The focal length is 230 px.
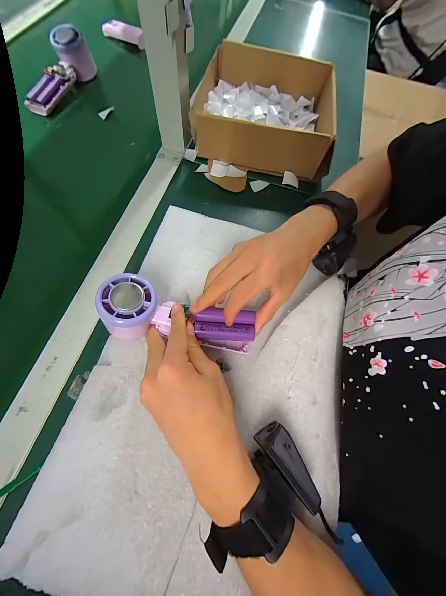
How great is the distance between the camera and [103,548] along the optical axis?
194 mm

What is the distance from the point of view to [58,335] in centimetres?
26.7

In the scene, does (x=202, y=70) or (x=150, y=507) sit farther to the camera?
(x=202, y=70)

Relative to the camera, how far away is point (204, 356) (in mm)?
215

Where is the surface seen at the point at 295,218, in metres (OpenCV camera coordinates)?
(0.083, -0.091, 0.260)

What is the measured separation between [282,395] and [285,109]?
48.9 centimetres

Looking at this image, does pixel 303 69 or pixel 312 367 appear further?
pixel 303 69

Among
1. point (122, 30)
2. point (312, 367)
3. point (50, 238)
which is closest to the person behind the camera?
point (312, 367)

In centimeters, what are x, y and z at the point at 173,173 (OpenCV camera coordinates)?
(-8.1, -20.3, 36.9)

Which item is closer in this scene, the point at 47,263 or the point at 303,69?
the point at 303,69

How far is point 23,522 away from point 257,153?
0.502 m

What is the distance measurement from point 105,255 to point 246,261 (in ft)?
0.661

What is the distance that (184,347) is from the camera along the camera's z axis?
20.7cm

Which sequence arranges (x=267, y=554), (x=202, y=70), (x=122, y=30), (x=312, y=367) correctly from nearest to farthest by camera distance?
1. (x=267, y=554)
2. (x=312, y=367)
3. (x=122, y=30)
4. (x=202, y=70)

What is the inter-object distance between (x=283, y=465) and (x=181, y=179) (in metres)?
0.392

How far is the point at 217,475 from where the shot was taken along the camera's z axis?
17.1 centimetres

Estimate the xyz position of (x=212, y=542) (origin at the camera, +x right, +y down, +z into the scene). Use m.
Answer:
(-0.008, 0.181, 0.169)

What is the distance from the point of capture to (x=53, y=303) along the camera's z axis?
2.604ft

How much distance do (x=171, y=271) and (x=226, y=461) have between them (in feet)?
0.698

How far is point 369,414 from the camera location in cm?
19.7

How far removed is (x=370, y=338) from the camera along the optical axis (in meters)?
0.215

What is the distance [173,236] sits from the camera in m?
0.315

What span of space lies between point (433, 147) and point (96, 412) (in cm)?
43.2
